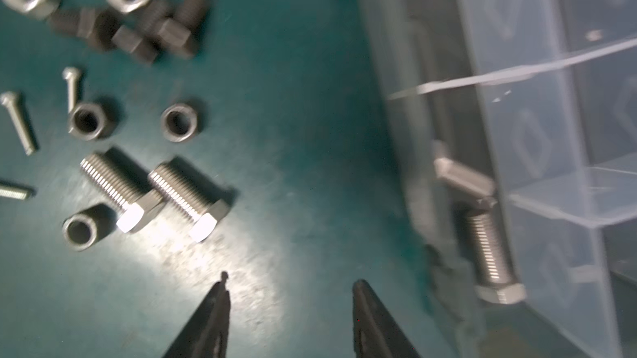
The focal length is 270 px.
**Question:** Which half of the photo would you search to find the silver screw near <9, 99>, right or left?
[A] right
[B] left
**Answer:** B

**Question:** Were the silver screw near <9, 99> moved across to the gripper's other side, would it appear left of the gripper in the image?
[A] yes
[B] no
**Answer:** B

